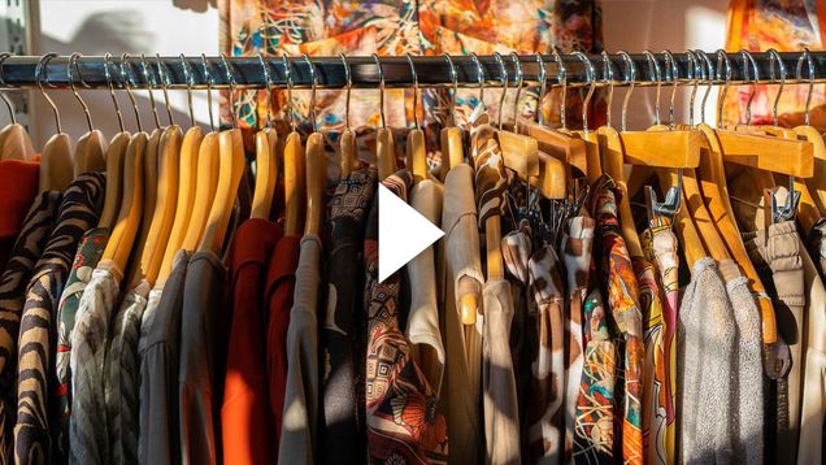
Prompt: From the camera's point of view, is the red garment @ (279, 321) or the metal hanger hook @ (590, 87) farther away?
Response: metal hanger hook

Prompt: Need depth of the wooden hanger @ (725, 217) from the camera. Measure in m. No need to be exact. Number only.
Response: 1.3

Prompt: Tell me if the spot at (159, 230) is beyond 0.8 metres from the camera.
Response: Yep

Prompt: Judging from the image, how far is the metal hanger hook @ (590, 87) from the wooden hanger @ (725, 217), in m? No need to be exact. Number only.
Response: 0.2

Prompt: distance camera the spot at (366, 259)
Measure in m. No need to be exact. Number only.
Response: 1.2

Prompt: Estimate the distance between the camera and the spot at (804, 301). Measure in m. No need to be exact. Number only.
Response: 1.2

